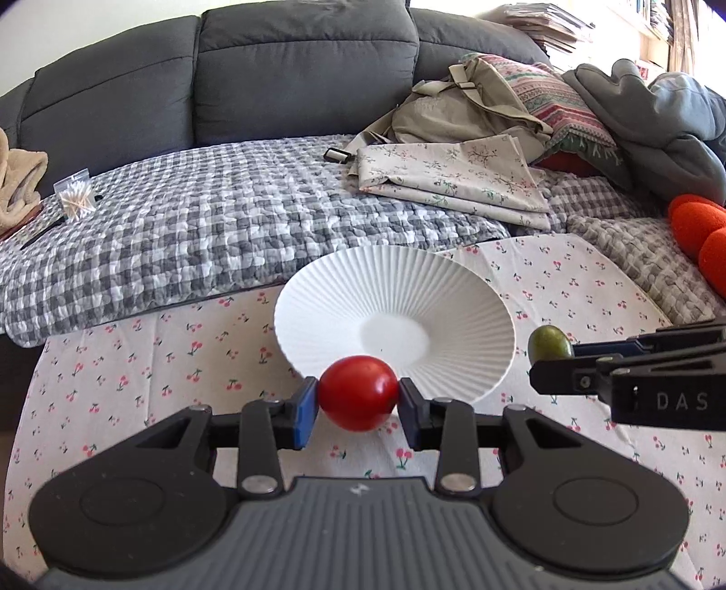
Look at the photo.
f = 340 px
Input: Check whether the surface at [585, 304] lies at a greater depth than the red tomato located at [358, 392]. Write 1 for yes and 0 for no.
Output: 1
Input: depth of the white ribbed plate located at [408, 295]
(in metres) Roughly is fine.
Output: 0.35 metres
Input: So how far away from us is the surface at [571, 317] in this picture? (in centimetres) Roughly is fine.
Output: 35 centimetres
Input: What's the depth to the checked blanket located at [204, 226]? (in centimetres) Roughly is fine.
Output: 38 centimetres
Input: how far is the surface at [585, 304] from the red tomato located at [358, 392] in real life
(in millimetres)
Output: 368 millimetres
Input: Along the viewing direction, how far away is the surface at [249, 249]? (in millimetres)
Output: 373 millimetres
